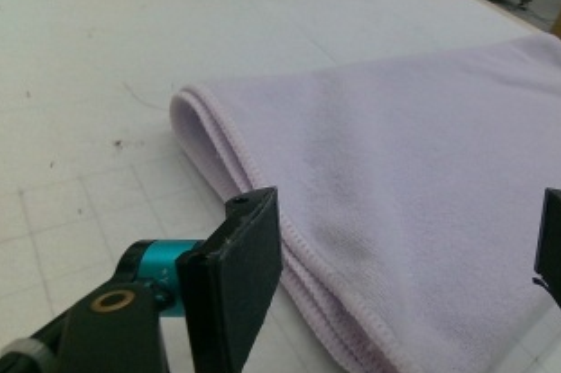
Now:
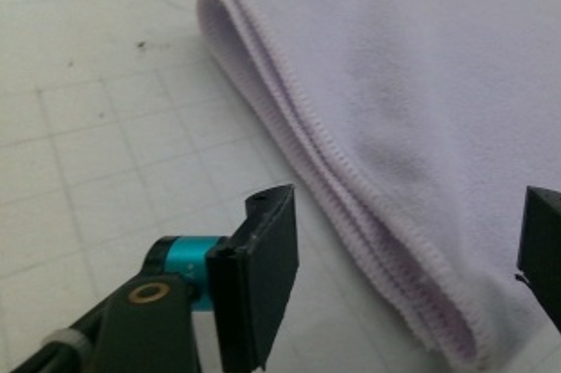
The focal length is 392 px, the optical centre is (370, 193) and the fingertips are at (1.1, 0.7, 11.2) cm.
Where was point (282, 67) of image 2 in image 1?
[246, 162]
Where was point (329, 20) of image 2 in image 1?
[289, 113]
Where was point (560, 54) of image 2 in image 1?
[493, 131]
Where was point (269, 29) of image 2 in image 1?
[235, 130]
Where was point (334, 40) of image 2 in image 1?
[294, 131]
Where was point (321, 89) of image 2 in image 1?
[283, 176]
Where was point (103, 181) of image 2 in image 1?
[81, 273]
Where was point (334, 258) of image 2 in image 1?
[295, 332]
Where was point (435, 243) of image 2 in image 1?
[379, 315]
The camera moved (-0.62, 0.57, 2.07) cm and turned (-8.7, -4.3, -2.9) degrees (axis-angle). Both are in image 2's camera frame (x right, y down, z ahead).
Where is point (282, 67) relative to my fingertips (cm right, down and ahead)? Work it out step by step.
In image 1: (246, 162)
Lens distortion: small
Corrected for the turn = (246, 162) rotated by (8.7, 4.3, 2.9) degrees = (278, 97)
Disparity in y = 97 − 67 = 30 px
Pixels from centre = 97 − 193 = -96 px
Depth = (focal length × move down − pixels from centre × move ahead) ÷ disparity = (392 × 0.57 − (-96) × 2.07) ÷ 30 = (223.44 − (-198.72)) ÷ 30 = 422.16 ÷ 30 = 14.1 cm
Right of the camera = (x − centre x) × depth ÷ focal length = (282 − 370) × 14.1 ÷ 392 = -3.2 cm
Down from the camera = (y − centre y) × depth ÷ focal length = (67 − 193) × 14.1 ÷ 392 = -4.5 cm
Offset = (right, down, depth) − fingertips = (-3.2, -4.5, 14.1) − (1.1, 0.7, 11.2) = (-4.3, -5.2, 2.9) cm
Between the fingers? no
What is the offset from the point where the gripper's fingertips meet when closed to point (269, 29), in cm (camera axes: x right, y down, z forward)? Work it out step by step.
In image 1: (235, 130)
Lens distortion: small
Corrected for the turn = (235, 130) rotated by (8.7, 4.3, 2.9) degrees = (268, 63)
Disparity in y = 63 − 29 = 34 px
Pixels from centre = 63 − 193 = -130 px
Depth = (focal length × move down − pixels from centre × move ahead) ÷ disparity = (392 × 0.57 − (-130) × 2.07) ÷ 34 = (223.44 − (-269.1)) ÷ 34 = 492.54 ÷ 34 = 14.5 cm
Right of the camera = (x − centre x) × depth ÷ focal length = (269 − 370) × 14.5 ÷ 392 = -3.7 cm
Down from the camera = (y − centre y) × depth ÷ focal length = (29 − 193) × 14.5 ÷ 392 = -6.1 cm
Offset = (right, down, depth) − fingertips = (-3.7, -6.1, 14.5) − (1.1, 0.7, 11.2) = (-4.8, -6.8, 3.3) cm
Between the fingers? no
